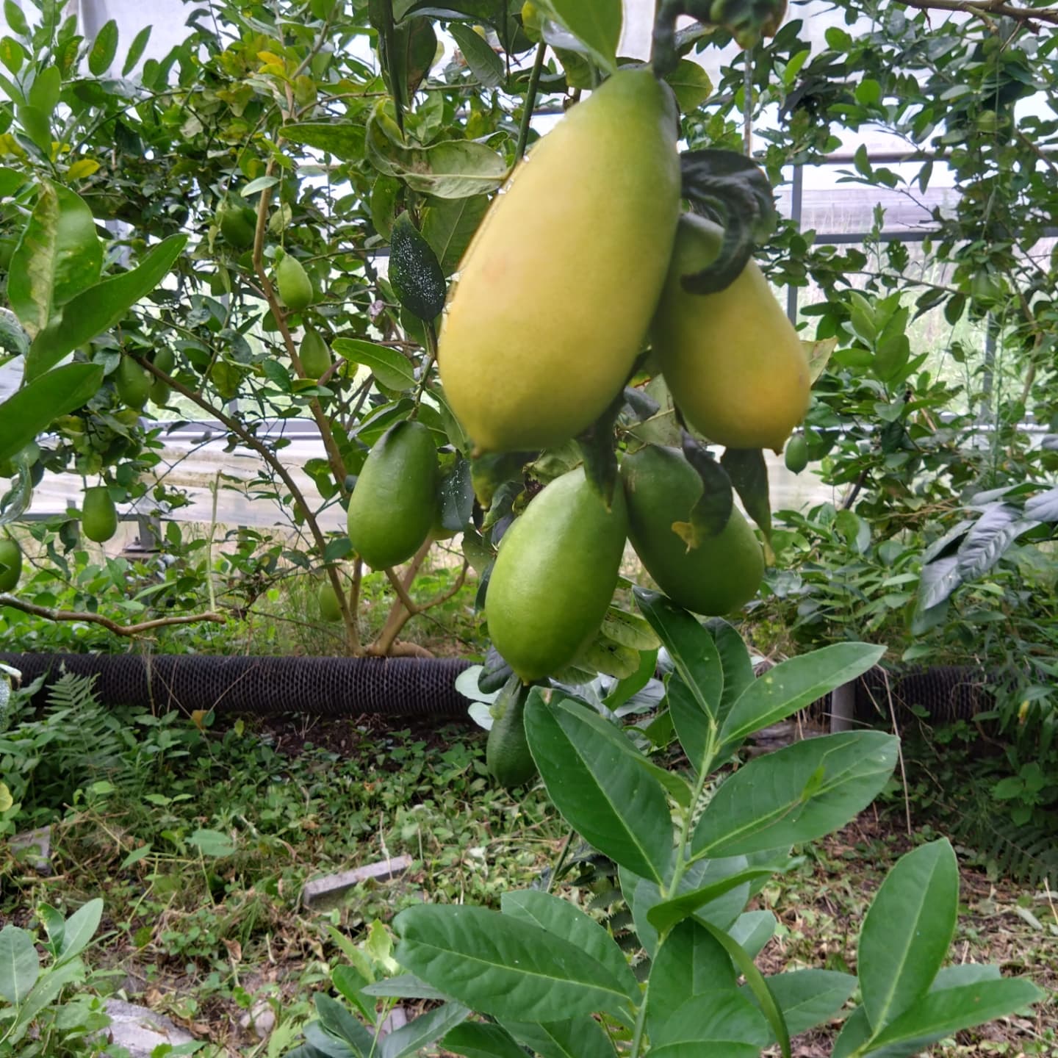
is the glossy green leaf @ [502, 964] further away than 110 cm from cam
No.
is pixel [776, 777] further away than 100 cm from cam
No.
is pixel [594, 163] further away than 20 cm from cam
Yes.
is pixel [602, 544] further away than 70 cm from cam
No.
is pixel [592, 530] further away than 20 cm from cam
Yes.
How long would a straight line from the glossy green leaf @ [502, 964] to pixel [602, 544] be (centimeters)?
The vector from the glossy green leaf @ [502, 964] to pixel [602, 544] has a length of 15.5 cm.
